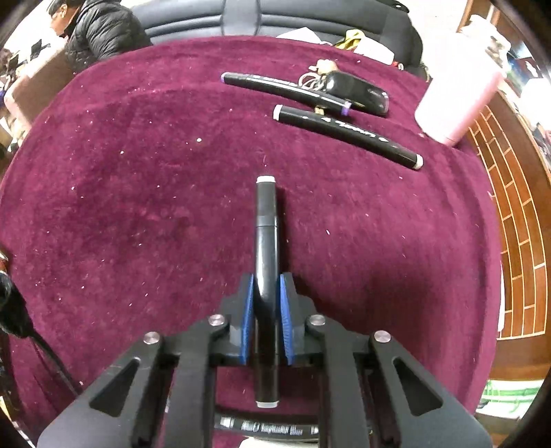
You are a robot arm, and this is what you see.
Along the camera's viewing axis, the black key fob at pixel (358,92) is 0.171 metres out.
The distance from the camera to point (359,299) is 0.125 metres.
Point (357,328) has a depth from the camera of 0.118 metres.
From the viewpoint of this photo, point (183,282) is 0.128 metres away.
